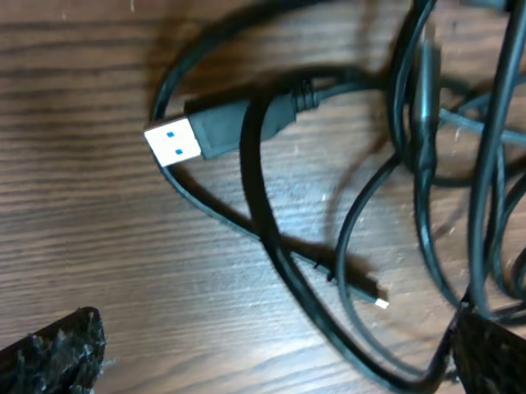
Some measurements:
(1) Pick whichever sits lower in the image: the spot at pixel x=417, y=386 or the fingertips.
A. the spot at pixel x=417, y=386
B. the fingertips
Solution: A
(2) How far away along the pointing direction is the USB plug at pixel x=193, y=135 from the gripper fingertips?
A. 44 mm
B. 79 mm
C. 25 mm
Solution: C
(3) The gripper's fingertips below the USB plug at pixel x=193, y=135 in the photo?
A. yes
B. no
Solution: A
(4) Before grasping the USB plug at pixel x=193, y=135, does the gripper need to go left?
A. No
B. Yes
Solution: B
